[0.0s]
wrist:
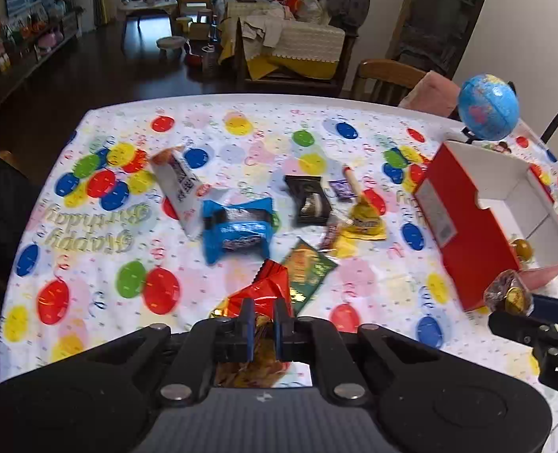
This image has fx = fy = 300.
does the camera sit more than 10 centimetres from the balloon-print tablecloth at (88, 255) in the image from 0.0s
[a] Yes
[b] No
a
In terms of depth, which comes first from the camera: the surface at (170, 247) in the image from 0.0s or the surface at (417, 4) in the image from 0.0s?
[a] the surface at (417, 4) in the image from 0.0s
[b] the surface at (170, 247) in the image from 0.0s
b
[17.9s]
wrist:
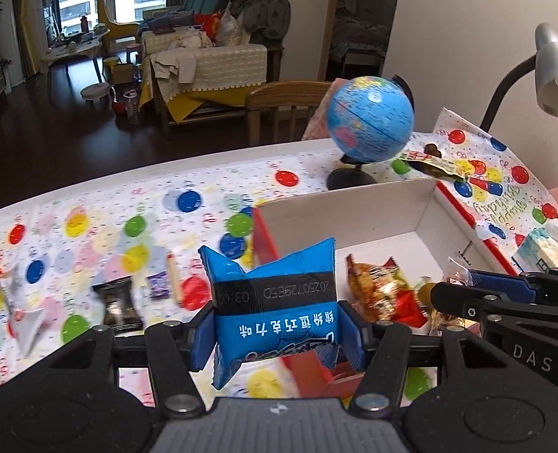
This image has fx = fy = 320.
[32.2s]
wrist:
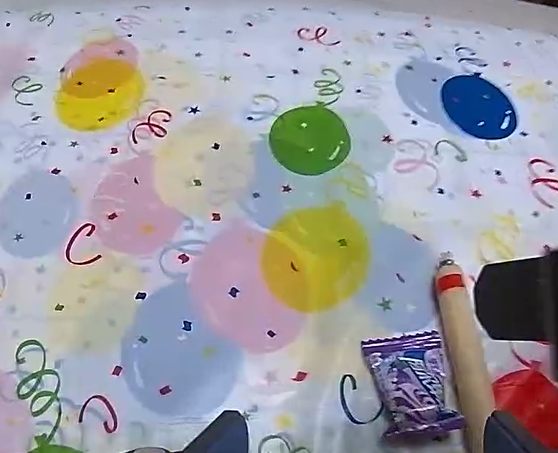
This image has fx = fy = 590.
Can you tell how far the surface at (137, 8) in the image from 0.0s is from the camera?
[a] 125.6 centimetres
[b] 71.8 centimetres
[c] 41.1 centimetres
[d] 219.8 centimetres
d
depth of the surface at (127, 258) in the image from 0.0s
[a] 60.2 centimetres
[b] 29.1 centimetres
b
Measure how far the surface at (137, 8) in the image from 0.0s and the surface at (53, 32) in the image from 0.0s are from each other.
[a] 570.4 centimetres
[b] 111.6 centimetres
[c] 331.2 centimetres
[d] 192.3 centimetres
b
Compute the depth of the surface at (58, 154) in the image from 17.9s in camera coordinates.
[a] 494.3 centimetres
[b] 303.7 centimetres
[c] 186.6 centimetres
c
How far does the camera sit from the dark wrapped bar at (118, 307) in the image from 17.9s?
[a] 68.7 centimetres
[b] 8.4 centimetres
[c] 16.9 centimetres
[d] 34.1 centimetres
d
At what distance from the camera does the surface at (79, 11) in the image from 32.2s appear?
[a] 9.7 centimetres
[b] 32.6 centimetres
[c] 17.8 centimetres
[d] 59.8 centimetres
b
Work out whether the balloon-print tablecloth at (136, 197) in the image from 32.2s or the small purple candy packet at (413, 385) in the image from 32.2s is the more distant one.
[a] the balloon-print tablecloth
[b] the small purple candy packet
a
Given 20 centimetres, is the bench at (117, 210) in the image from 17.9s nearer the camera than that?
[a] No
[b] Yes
a
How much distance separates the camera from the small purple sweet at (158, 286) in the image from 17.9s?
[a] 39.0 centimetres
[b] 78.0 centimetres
a
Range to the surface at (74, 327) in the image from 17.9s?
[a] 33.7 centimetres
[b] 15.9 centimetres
a
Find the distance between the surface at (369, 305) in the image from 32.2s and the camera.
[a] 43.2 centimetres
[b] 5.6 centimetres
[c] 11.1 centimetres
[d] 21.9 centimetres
d
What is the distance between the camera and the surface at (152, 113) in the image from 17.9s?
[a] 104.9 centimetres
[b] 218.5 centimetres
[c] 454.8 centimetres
b
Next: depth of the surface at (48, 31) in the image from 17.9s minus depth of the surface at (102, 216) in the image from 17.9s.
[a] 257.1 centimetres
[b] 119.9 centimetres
a
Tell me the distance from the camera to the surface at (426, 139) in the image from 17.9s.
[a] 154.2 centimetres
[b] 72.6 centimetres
b
